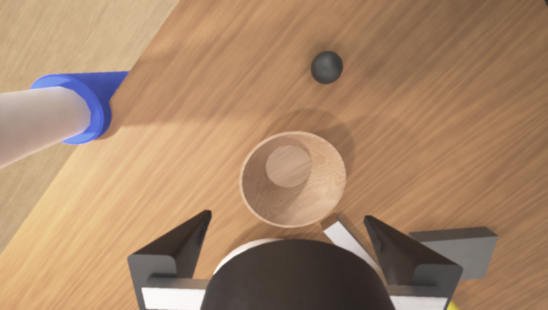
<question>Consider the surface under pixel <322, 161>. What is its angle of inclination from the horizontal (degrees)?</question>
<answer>roughly 59°</answer>
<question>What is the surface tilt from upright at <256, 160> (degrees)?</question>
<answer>roughly 31°</answer>
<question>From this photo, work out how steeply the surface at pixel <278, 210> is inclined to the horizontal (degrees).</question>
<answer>roughly 59°</answer>
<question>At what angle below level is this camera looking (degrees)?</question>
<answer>roughly 69°</answer>
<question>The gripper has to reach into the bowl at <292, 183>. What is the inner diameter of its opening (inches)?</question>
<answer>roughly 5 inches</answer>
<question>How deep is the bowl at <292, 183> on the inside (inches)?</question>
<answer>roughly 2 inches</answer>
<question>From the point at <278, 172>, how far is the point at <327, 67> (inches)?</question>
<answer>roughly 7 inches</answer>
